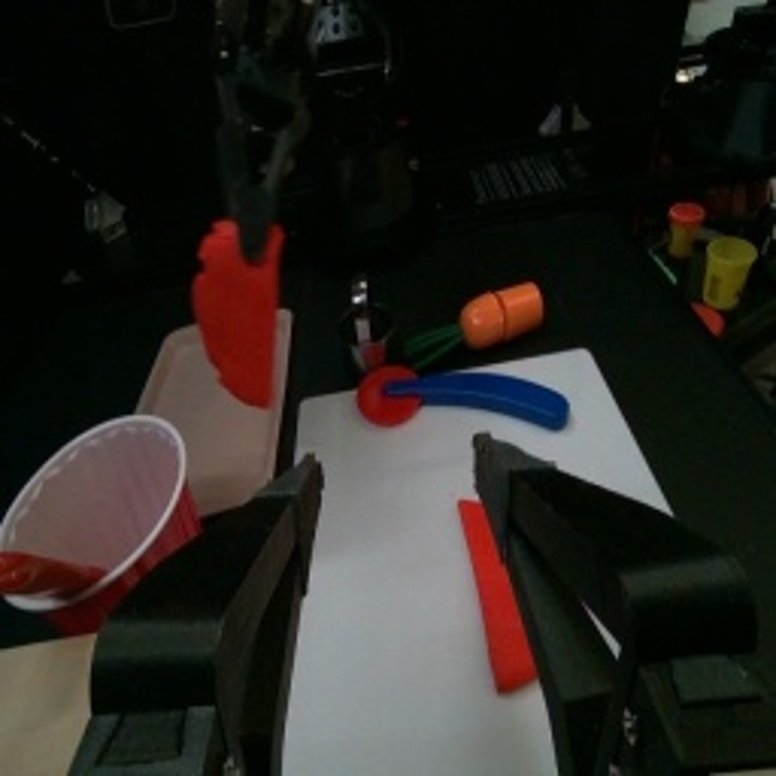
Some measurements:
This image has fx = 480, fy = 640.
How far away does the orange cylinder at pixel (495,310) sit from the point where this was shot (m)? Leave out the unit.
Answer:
0.499
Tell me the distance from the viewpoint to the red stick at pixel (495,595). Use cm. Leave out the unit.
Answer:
32.8
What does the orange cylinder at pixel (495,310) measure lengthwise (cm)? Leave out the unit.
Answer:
9.3
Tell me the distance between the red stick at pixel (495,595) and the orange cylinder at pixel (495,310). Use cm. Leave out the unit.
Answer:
24.4
